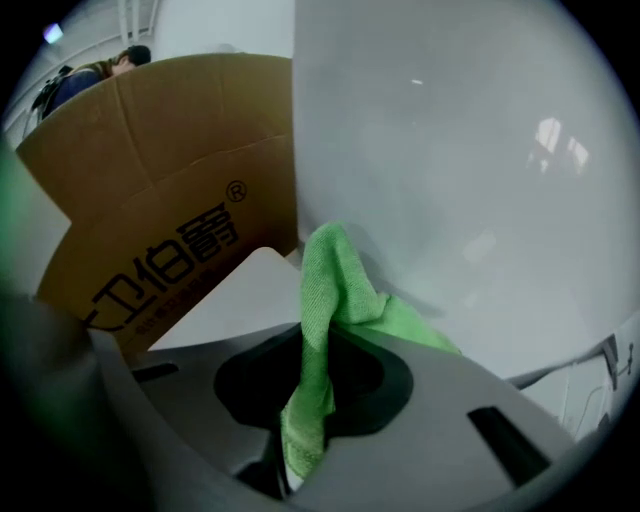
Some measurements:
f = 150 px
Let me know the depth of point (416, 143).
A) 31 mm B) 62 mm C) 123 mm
B) 62 mm

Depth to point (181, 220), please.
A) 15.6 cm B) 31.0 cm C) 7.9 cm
A) 15.6 cm

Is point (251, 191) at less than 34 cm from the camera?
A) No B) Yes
B) Yes

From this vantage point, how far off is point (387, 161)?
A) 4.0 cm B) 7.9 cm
B) 7.9 cm

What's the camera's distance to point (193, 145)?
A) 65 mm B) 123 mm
B) 123 mm

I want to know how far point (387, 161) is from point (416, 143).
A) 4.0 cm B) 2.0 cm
B) 2.0 cm

